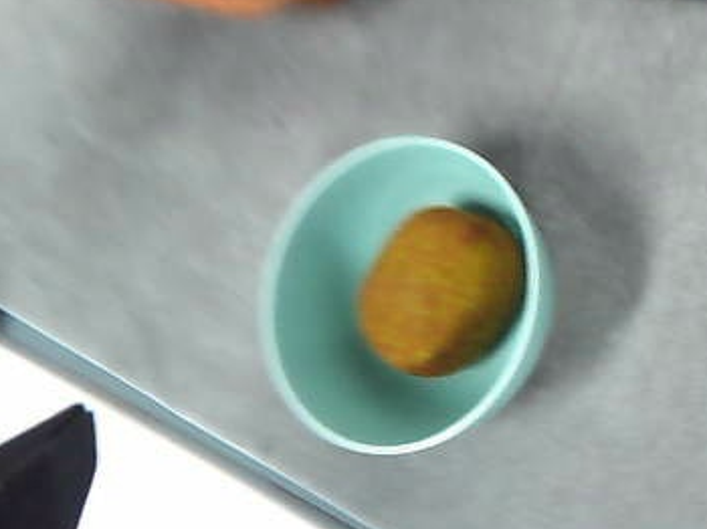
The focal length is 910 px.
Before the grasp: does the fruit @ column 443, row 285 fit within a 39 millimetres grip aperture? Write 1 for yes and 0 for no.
0

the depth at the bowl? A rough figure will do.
Approximately 363 millimetres

